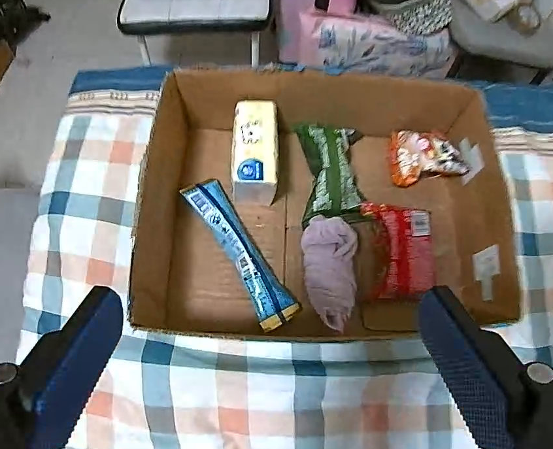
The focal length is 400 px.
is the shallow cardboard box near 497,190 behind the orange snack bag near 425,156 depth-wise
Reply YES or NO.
NO
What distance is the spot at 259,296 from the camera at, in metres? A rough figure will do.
~0.38 metres
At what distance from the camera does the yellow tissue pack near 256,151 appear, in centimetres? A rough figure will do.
~39 centimetres
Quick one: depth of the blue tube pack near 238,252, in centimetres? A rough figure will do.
~39 centimetres
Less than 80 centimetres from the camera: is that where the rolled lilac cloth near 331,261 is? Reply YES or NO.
YES
